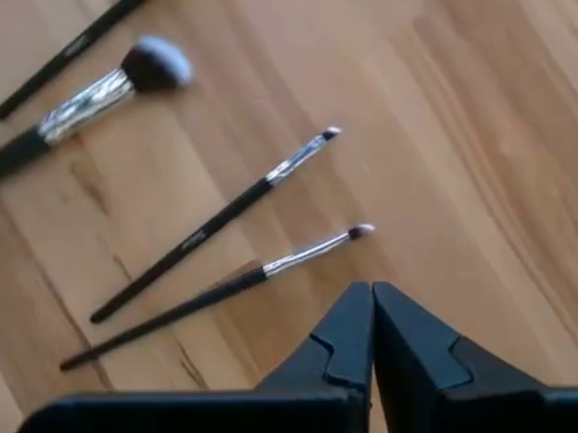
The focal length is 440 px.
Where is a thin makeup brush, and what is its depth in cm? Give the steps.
Position in the image: (254, 276)
Edge pixels: (61, 366), (369, 224)
Size in the image = sqrt((369 - 61)^2 + (366 - 224)^2) = 339 px
Actual size ≈ 15.5 cm
Distance = focal length * actual size / size in the image = 440 * 15.5 / 339 = 20.1 cm
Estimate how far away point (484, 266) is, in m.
0.193
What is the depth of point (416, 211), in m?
0.196
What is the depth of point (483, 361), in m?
0.066
